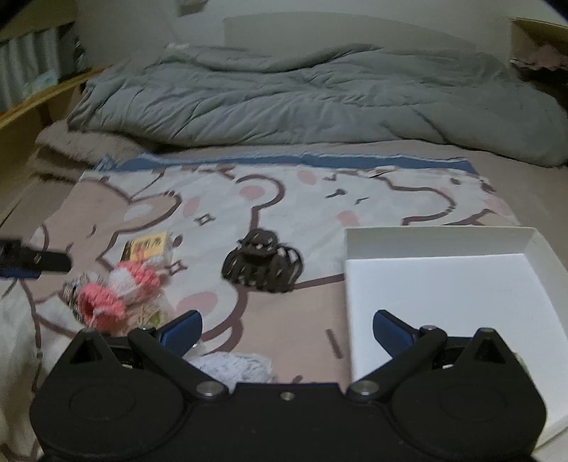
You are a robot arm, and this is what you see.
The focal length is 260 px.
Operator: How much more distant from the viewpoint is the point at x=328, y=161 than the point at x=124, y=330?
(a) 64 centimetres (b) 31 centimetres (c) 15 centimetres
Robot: (b) 31 centimetres
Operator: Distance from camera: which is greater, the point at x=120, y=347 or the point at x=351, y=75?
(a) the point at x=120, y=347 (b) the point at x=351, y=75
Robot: (b) the point at x=351, y=75
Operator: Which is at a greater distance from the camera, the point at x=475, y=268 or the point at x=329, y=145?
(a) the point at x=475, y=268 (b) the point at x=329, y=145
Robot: (b) the point at x=329, y=145
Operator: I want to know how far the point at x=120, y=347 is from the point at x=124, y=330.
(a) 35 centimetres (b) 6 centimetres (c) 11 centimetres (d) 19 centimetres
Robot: (d) 19 centimetres
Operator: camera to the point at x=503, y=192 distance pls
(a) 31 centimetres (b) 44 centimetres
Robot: (b) 44 centimetres
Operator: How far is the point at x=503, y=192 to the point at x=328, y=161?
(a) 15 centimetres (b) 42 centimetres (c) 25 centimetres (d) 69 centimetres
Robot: (b) 42 centimetres
